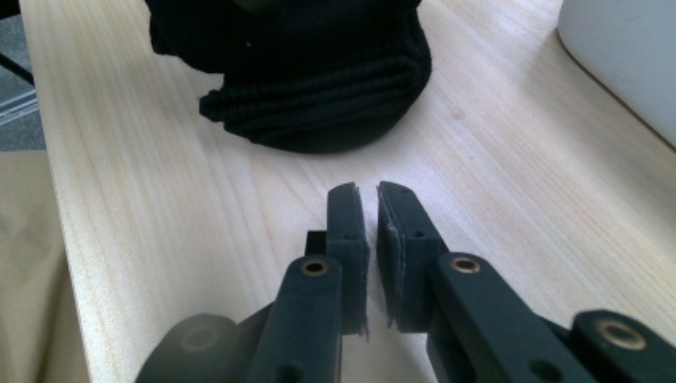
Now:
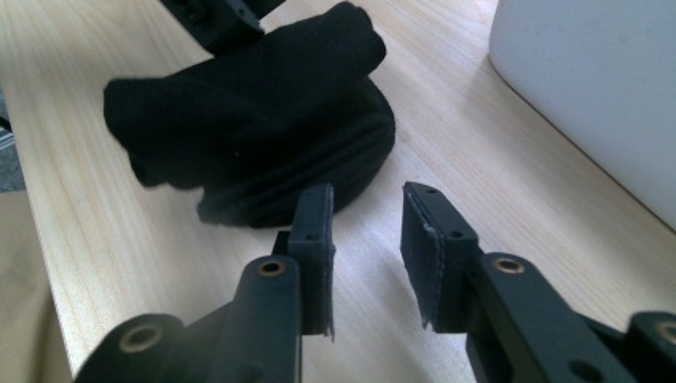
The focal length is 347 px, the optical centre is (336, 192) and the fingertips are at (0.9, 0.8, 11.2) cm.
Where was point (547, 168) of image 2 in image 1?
[622, 158]
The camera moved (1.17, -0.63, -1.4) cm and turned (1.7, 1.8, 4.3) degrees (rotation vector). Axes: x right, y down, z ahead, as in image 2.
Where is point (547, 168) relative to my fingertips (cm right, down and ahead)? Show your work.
Same point in image 1: (622, 158)
Lens distortion: small
Corrected for the turn = (622, 158) rotated by (-1.7, -1.8, -4.3) degrees = (600, 149)
Shift in x = 600 - 547 = 53 px
Pixels from centre = 600 - 336 = 264 px
Depth = (focal length * move right - pixels from centre * move ahead) / shift = (347 * 1.17 - 264 * (-1.4)) / 53 = (405.99 - (-369.6)) / 53 = 775.59 / 53 = 14.6 cm
Right of the camera = (x - centre x) * depth / focal length = (547 - 336) * 14.6 / 347 = 8.9 cm
Down from the camera = (y - centre y) * depth / focal length = (168 - 192) * 14.6 / 347 = -1.0 cm
From the fingertips = (right, down, depth) - fingertips = (8.9, -1.0, 14.6) - (0.9, 0.8, 11.2) = (8.0, -1.8, 3.4) cm
Between the fingers? no
